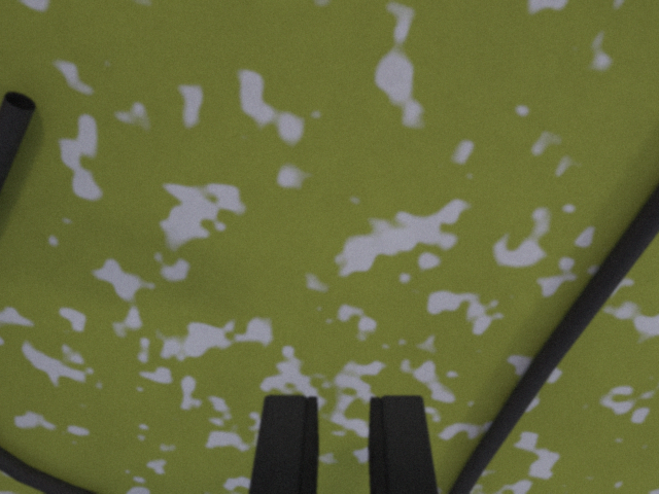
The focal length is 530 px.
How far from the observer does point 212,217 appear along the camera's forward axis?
94 mm

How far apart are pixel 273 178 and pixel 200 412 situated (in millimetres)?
64

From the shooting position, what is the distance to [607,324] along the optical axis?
0.102m

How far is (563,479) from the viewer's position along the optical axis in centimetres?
13.1

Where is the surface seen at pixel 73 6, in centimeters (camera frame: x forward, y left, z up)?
(7.6, 3.6, 3.4)

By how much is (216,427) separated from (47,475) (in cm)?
5.1

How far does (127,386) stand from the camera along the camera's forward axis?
0.394 ft

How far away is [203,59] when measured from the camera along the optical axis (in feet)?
0.258

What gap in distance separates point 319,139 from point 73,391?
0.085 m

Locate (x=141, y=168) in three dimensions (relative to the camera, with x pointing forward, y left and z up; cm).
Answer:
(8.9, 3.1, 1.3)

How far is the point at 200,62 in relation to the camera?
7.9cm

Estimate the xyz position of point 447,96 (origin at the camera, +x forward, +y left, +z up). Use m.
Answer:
(0.079, -0.018, 0.023)

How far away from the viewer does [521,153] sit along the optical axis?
0.084 m

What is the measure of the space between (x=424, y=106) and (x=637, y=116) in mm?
33

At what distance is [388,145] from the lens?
8.4 cm

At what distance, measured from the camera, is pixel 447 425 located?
0.399 ft
